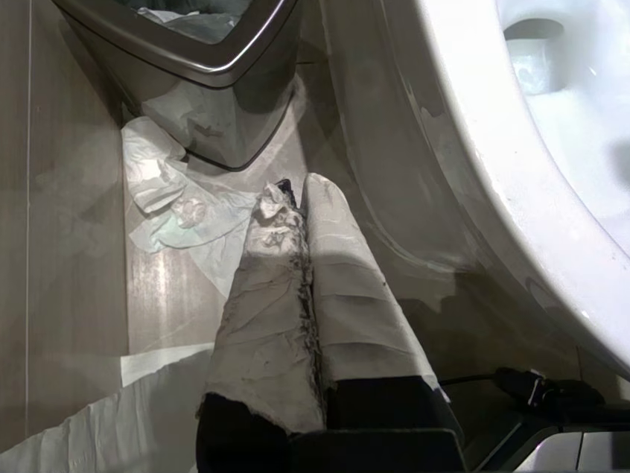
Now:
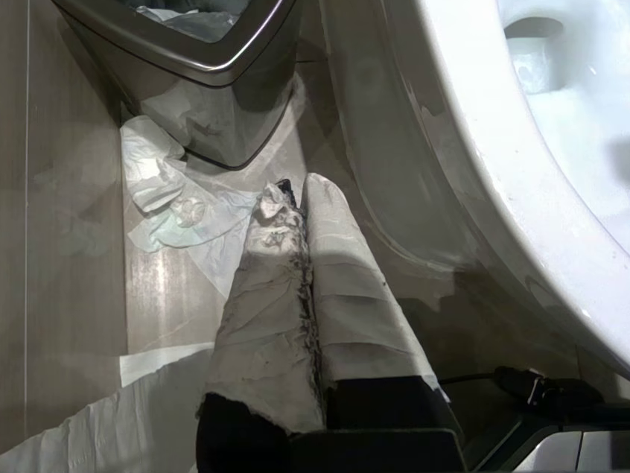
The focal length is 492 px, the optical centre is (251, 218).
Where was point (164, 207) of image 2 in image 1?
[165, 208]
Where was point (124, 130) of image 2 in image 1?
[125, 131]
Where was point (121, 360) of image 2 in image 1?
[122, 360]
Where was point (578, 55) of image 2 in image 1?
[578, 56]
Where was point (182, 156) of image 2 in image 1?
[183, 156]
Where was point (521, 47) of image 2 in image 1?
[521, 48]
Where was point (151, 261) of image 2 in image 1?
[152, 261]
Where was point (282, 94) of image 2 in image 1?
[283, 96]
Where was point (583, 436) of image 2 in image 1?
[584, 436]
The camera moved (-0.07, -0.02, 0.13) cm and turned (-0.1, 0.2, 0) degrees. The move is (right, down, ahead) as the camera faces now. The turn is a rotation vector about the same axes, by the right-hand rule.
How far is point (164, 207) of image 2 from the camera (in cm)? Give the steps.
Match in image 1: (165, 208)
Lens distortion: small
Corrected for the turn = (165, 208) rotated by (0.1, -0.2, 0) degrees = (163, 207)
Disparity in x = 163 - 164 = -1 px, too small to triangulate
Estimated depth: about 69.9 cm
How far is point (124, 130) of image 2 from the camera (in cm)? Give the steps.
Match in image 1: (125, 131)
Lens distortion: small
Corrected for the turn = (125, 131) rotated by (0.1, -0.2, 0) degrees = (123, 130)
Disparity in x = 123 - 124 = -1 px, too small to triangulate
Estimated depth: about 71.0 cm
